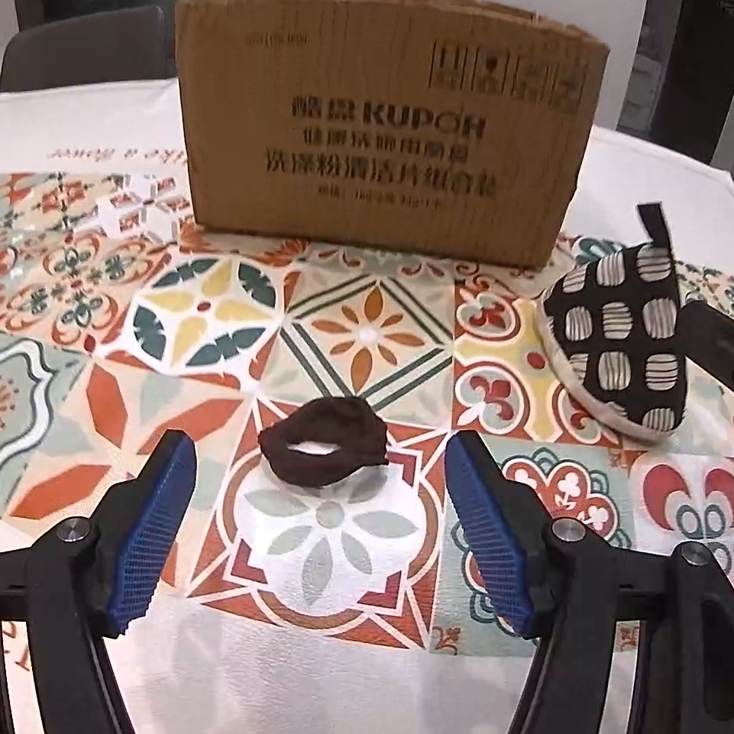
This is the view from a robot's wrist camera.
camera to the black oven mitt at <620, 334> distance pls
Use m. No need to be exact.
0.19 m.

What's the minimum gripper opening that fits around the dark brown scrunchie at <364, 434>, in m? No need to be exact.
0.05 m.

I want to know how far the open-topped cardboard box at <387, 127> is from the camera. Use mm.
235 mm.

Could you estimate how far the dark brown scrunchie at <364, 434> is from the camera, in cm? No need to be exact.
18 cm.

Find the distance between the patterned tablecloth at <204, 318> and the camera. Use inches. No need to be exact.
10 in.

